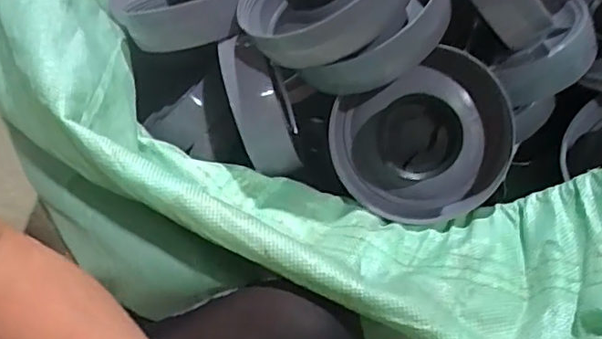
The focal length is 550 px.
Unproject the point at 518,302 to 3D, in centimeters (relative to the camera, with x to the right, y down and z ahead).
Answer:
(16.1, 9.9, 40.7)

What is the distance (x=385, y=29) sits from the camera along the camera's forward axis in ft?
1.425

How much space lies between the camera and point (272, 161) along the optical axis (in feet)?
1.785

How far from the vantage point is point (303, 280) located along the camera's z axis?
376 mm

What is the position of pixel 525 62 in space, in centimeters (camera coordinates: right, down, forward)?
(20.7, -9.8, 50.6)

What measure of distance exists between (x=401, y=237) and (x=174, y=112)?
0.308 metres

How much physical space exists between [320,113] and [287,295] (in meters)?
0.320

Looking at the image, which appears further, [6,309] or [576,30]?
[576,30]

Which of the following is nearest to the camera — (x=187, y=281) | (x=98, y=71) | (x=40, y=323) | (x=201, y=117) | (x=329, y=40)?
(x=40, y=323)

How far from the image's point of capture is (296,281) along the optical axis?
0.379 m

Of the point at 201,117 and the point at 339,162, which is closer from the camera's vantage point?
the point at 339,162

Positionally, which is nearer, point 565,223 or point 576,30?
point 565,223

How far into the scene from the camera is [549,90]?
0.543m

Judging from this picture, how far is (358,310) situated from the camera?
36.7 cm

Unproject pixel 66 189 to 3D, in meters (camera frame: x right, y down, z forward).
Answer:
(-0.291, 0.025, 0.682)

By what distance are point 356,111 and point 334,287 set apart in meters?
0.208

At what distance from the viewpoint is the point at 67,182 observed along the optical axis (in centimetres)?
67.8

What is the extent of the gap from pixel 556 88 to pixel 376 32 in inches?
8.60

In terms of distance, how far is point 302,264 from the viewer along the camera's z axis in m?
0.373

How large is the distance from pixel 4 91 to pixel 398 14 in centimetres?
40.9

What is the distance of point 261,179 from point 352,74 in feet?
0.463

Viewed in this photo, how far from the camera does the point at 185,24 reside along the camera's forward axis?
50.6 cm

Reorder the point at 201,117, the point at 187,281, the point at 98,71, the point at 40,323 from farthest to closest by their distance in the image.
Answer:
the point at 201,117 > the point at 187,281 > the point at 98,71 > the point at 40,323
